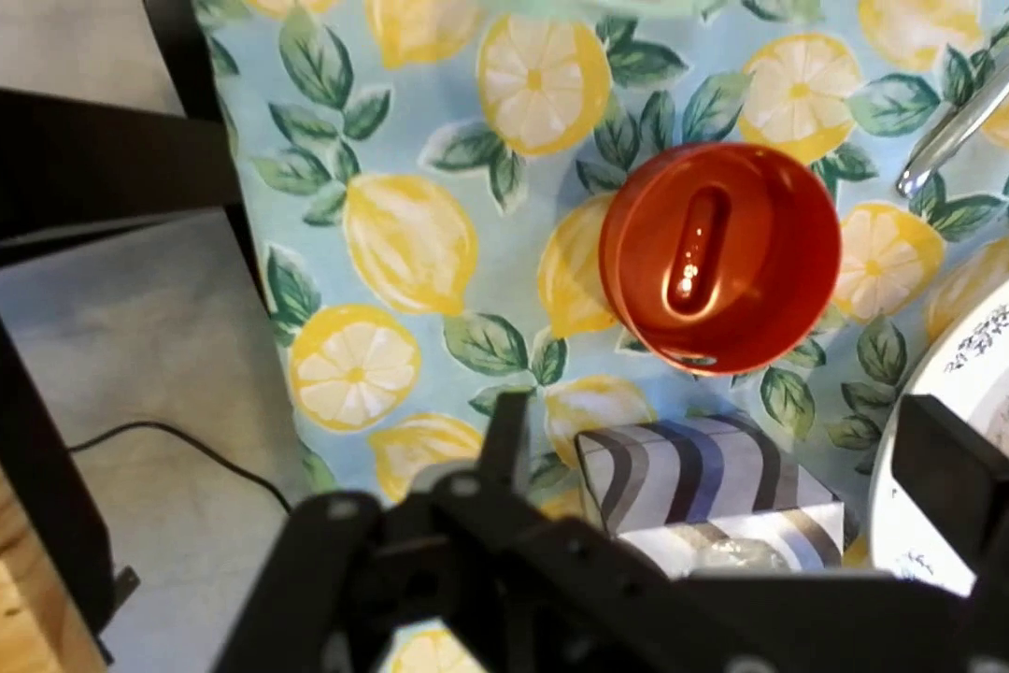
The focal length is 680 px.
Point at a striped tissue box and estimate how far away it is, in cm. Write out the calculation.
Pixel: (691, 470)
Edge pixels: (585, 485), (787, 455)
Size in pixels = √((787 − 585)² + (485 − 455)²) = 204 px
Real size ≈ 11.1 cm
Distance = focal length × real size ÷ size in pixels = 680 × 11.1 ÷ 204 = 37.0 cm
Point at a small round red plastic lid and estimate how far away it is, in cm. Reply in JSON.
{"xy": [720, 227], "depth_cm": 40.2}
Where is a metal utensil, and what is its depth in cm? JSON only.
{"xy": [941, 143], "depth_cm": 41.8}
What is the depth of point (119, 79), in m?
1.03
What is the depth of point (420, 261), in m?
0.40
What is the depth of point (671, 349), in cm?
40.0
